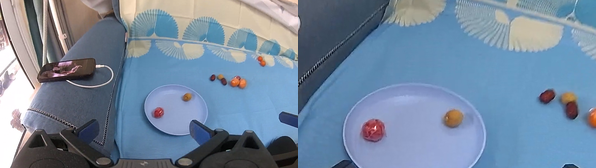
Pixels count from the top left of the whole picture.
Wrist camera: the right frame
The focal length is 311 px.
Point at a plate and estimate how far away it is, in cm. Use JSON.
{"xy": [420, 163], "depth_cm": 40.3}
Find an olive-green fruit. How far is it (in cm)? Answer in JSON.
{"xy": [452, 117], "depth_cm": 45.3}
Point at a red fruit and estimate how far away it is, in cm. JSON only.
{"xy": [373, 130], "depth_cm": 41.5}
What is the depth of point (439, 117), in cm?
47.3
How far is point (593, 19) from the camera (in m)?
0.728
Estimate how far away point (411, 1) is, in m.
0.767
